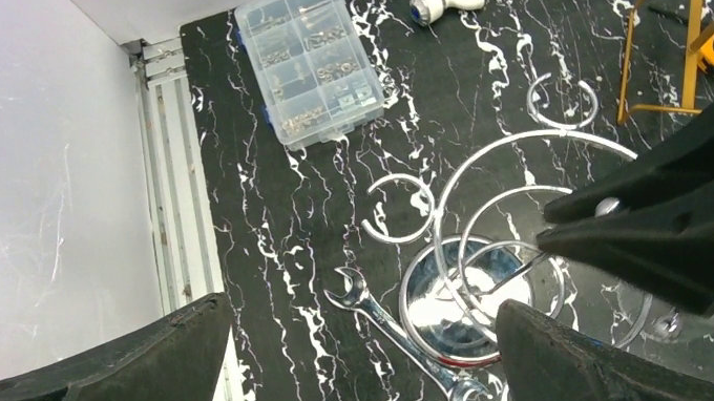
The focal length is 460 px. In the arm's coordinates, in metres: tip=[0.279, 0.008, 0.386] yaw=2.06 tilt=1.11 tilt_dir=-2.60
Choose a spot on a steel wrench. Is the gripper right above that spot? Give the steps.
Steel wrench: pixel (460, 386)
Where the gripper would land: (402, 343)
Error right in the picture ≈ 0.062 m
Error up in the picture ≈ -0.048 m
Picture right, in the arm's axes = (cos(yaw), sin(yaw)) = (cos(2.06), sin(2.06)) = (-0.470, 0.883)
Picture up, in the arm's axes = (-sin(yaw), cos(yaw)) = (-0.883, -0.470)
Move = error right * picture right + error up * picture up = 0.062 * (-0.470, 0.883) + (-0.048) * (-0.883, -0.470) = (0.013, 0.077) m
New position = tip + move = (0.279, 0.008) + (0.013, 0.077) = (0.292, 0.085) m
Length of the move = sqrt(0.013^2 + 0.077^2) = 0.078 m
Lined up (within 0.02 m)? 0.078 >= 0.02, so no
